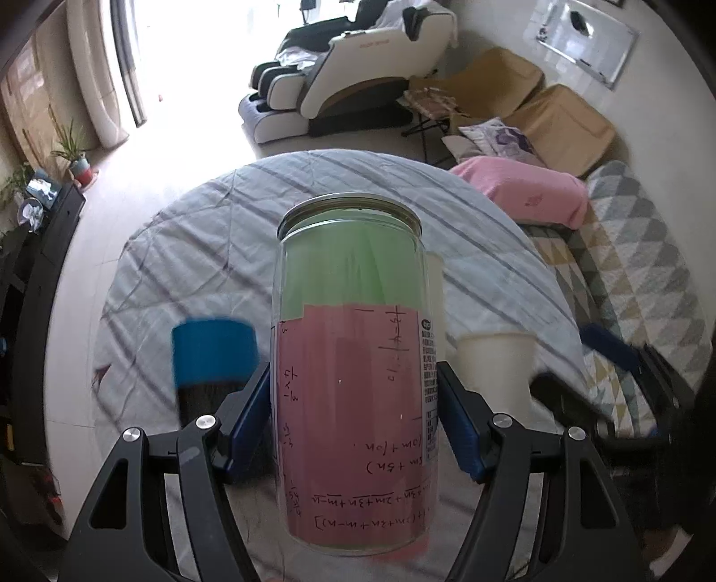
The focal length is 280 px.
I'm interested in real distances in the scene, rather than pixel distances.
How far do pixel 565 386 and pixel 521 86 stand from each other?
173.8 cm

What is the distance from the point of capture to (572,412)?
0.09 metres

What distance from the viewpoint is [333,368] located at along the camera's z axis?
0.276 ft

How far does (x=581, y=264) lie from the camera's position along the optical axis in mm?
824

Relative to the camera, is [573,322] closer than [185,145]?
Yes

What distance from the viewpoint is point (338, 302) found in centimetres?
9.0

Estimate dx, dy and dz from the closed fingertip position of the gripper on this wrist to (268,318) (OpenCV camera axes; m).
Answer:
(-0.070, -0.015, 0.094)

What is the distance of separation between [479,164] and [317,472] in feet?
2.78

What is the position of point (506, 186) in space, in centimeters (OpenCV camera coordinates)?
(44.0, -30.7, 65.2)

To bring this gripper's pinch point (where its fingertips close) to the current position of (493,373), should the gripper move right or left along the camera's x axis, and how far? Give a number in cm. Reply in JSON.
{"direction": "right", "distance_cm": 10.0}

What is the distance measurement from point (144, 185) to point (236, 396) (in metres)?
1.73

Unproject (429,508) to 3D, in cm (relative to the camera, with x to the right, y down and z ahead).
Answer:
(2.9, 8.1, 7.8)

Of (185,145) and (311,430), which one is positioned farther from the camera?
(185,145)

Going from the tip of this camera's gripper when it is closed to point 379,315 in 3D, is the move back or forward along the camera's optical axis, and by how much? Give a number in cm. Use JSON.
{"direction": "back", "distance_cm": 4.0}

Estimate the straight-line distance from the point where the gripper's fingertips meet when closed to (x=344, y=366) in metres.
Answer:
0.05

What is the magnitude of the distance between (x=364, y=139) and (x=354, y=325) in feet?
5.82

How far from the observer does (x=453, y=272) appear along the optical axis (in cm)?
27.3

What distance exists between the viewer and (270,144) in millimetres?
1425

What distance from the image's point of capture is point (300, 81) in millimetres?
1138

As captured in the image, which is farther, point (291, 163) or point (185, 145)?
point (185, 145)

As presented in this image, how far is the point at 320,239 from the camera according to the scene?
9.9 cm

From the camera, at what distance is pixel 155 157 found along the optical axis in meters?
1.29

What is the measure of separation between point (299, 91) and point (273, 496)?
5.391 ft

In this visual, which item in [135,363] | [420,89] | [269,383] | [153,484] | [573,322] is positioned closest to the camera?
[153,484]

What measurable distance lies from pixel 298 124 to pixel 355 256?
1655mm

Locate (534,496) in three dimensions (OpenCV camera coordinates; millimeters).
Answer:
(180, 198, 169)

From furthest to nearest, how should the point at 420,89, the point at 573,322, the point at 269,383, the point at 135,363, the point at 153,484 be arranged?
the point at 420,89
the point at 573,322
the point at 135,363
the point at 269,383
the point at 153,484
